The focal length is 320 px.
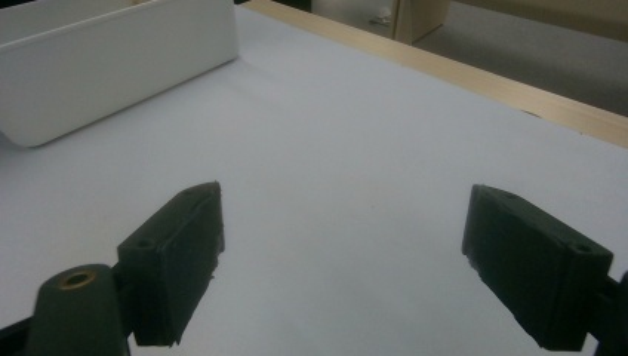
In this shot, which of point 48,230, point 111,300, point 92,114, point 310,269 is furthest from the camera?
point 92,114

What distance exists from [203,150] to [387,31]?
2.07 metres

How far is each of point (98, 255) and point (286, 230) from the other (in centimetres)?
13.7

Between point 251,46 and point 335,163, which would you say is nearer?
point 335,163

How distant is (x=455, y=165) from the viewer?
0.28 metres

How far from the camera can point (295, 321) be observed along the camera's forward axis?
19.6 cm

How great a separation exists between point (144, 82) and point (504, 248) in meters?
0.37

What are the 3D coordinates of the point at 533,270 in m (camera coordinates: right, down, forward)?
(0.050, 0.021, 0.072)

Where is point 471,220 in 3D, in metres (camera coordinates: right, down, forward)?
(0.046, 0.012, 0.094)

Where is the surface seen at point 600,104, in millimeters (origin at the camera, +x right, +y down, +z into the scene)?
(1310, -335, 1460)

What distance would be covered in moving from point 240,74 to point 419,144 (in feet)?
0.76

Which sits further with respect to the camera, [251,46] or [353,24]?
[353,24]

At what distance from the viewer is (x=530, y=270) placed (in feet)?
0.24

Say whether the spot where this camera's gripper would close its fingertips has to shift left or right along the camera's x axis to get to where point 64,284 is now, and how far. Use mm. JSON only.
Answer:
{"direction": "left", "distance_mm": 56}

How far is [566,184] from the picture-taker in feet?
0.86

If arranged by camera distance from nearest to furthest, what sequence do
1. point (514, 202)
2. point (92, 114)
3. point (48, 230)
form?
point (514, 202)
point (48, 230)
point (92, 114)

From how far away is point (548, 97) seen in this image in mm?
384

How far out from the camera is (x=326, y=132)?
318mm

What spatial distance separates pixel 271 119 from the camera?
1.094 ft

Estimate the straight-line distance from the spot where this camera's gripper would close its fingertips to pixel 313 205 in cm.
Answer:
14.5

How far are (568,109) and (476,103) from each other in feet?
0.39

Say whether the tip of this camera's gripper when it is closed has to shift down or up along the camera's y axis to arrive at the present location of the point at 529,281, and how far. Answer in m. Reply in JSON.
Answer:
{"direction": "down", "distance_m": 0.017}

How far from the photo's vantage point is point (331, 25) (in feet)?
1.79

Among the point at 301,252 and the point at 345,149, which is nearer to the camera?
the point at 301,252

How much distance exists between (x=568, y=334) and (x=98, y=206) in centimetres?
30.1

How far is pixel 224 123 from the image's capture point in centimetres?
33.1

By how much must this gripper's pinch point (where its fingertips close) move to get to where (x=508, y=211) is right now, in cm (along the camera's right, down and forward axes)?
(4.0, 0.2, -3.3)
